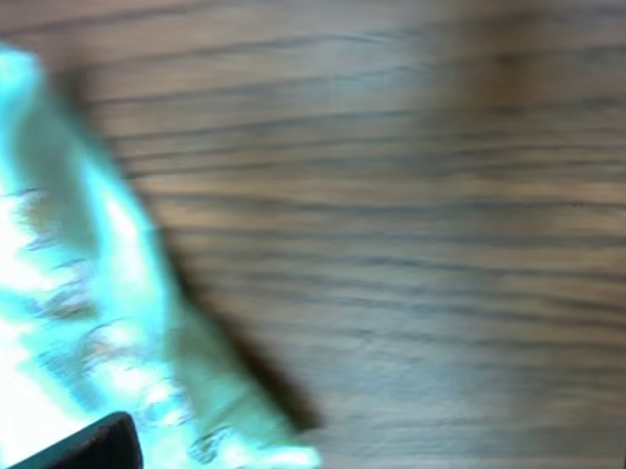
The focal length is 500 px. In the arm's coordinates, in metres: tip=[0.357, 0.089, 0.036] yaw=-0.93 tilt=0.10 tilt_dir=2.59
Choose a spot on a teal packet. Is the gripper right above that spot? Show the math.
Teal packet: pixel (48, 332)
Going straight down, the gripper lands at: (395, 316)
Offset right in the picture: about -0.081 m
Offset up in the picture: about 0.005 m, after correcting for the viewing angle (in raw pixels, the point is below the landing spot)
Picture right, in the arm's axes = (cos(yaw), sin(yaw)) = (cos(-0.93), sin(-0.93)) = (0.598, -0.802)
Picture up, in the arm's axes = (-sin(yaw), cos(yaw)) = (0.802, 0.598)
Move = offset right * picture right + offset up * picture up = -0.081 * (0.598, -0.802) + 0.005 * (0.802, 0.598) = (-0.044, 0.068) m
Goal = tip + move = (0.357, 0.089) + (-0.044, 0.068) = (0.313, 0.157) m
Distance to move = sqrt((-0.044)^2 + 0.068^2) = 0.081 m
Lined up (within 0.02 m)? 0.081 >= 0.02, so no
